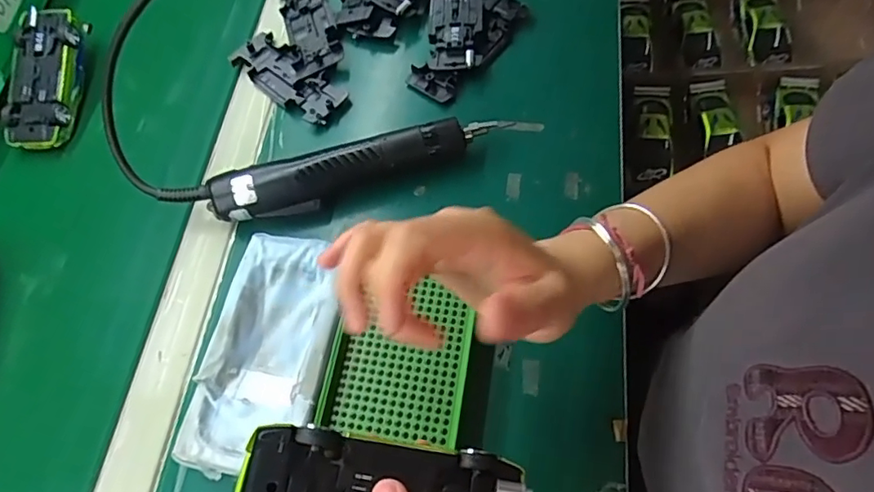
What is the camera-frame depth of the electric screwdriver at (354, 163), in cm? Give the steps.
Edges: (207, 207), (543, 125)
Actual size across the line of sight ≈ 27.2 cm
Apparent size = √((543 − 207)² + (207 − 125)²) = 346 px
Focal length ≈ 550 px
Distance from the camera = focal length × actual size / apparent size = 550 × 27.2 / 346 = 43.2 cm
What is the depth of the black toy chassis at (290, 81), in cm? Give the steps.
Edges: (244, 44), (335, 111)
Actual size across the line of sight ≈ 10.2 cm
Apparent size = √((335 − 244)² + (111 − 44)²) = 113 px
Distance from the camera = focal length × actual size / apparent size = 550 × 10.2 / 113 = 49.6 cm
